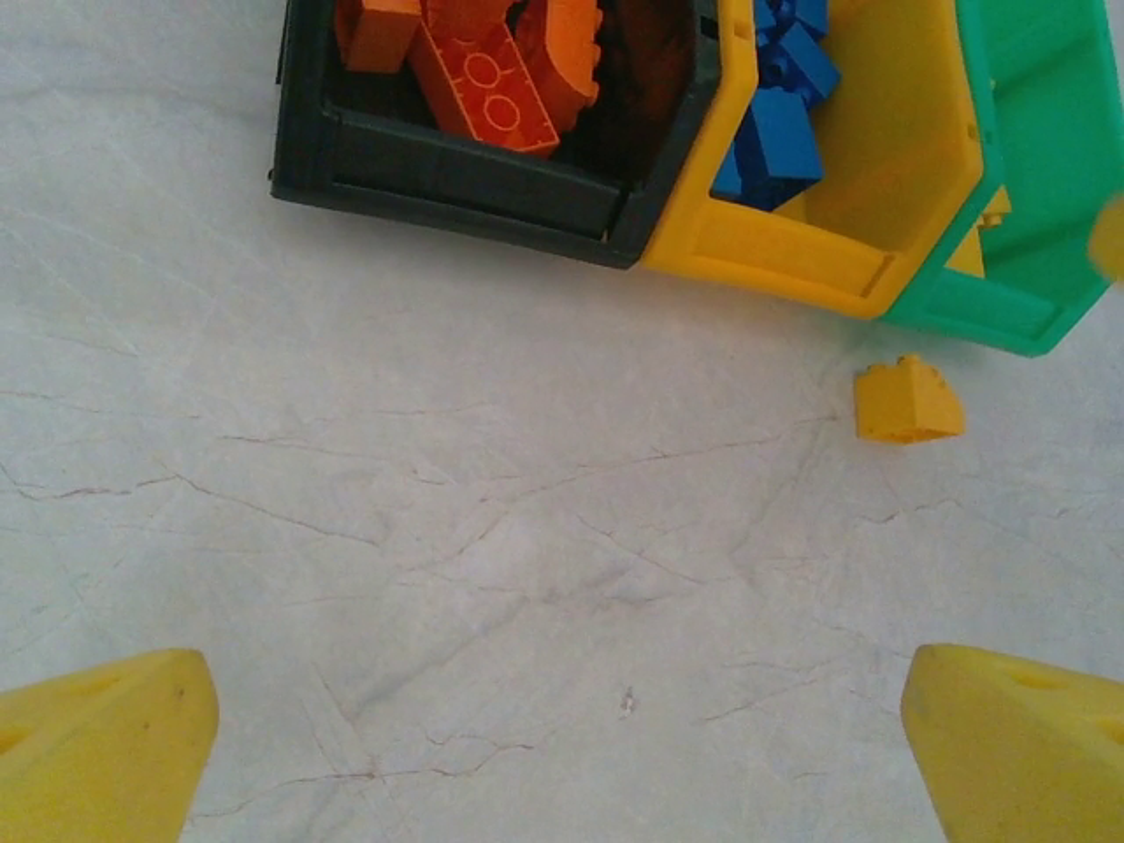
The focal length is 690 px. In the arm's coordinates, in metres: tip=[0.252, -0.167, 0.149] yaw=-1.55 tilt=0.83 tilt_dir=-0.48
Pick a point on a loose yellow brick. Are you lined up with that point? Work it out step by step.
Loose yellow brick: at (907, 401)
Spot straight below the gripper: (350, 637)
Error right in the picture: about 0.218 m
Error up in the picture: about 0.091 m
Picture right, in the arm's axes = (cos(yaw), sin(yaw)) = (cos(-1.55), sin(-1.55)) = (0.021, -1.000)
Picture up, in the arm's axes = (-sin(yaw), cos(yaw)) = (1.000, 0.021)
Move = error right * picture right + error up * picture up = 0.218 * (0.021, -1.000) + 0.091 * (1.000, 0.021) = (0.096, -0.216) m
Target = tip + move = (0.252, -0.167) + (0.096, -0.216) = (0.348, -0.383) m
Distance to move = sqrt(0.096^2 + (-0.216)^2) = 0.236 m
Lined up (within 0.02 m)? 0.236 >= 0.02, so no
